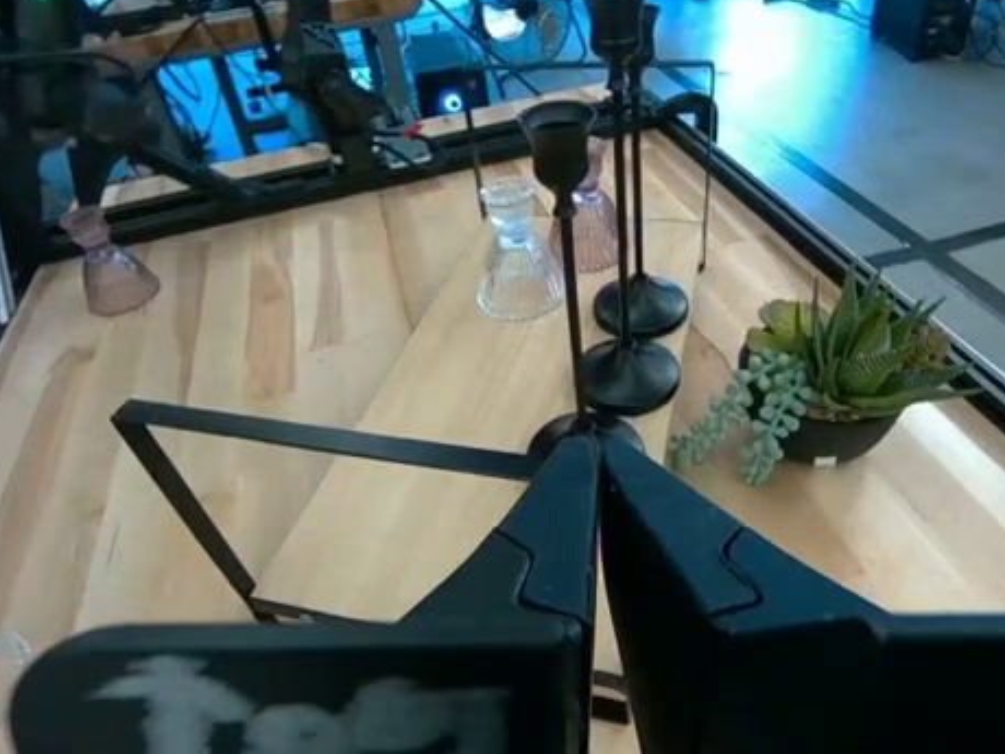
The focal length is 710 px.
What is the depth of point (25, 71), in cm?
59.4
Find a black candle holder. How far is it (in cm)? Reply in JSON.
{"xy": [556, 123], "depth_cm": 35.6}
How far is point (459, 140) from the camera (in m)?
0.872
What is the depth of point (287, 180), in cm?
84.3
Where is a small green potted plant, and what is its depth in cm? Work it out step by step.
Location: (842, 363)
Opposite edges: (690, 429), (939, 329)
Size in pixels = sqrt((939 - 690)^2 + (429 - 329)^2) = 268 px
True size ≈ 15.6 cm
Depth = focal length * true size / size in pixels = 710 * 15.6 / 268 = 41.3 cm
